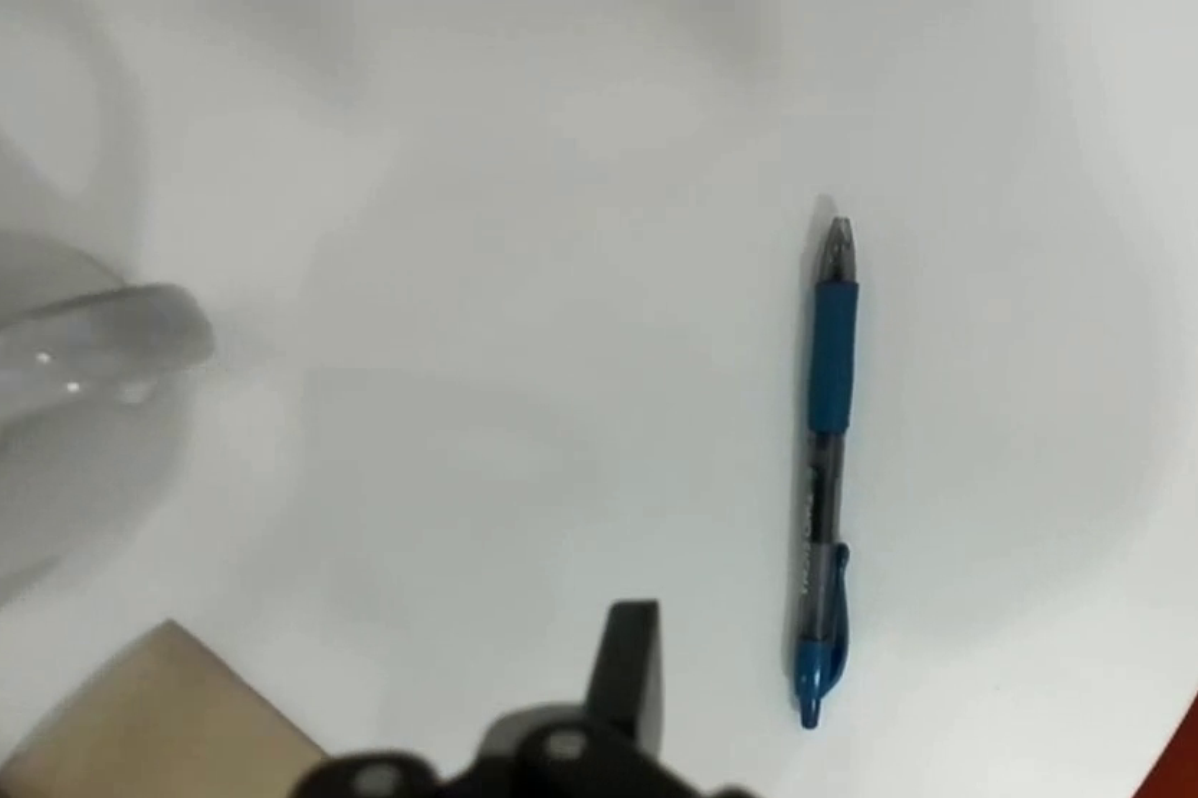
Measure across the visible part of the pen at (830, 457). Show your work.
Physical size: about 14.2 cm
Endpoints: (817, 723), (843, 219)
Apparent size = sqrt((843 - 817)^2 + (723 - 219)^2) = 505 px
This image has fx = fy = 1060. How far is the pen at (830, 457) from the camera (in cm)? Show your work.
Distance = focal length * physical size / apparent size = 1060 * 14.2 / 505 = 29.8 cm
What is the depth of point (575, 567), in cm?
29.5
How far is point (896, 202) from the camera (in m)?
0.273
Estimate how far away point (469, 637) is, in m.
0.298
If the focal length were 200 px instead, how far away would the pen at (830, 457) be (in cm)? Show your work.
Distance = focal length * physical size / apparent size = 200 * 14.2 / 505 = 5.6 cm
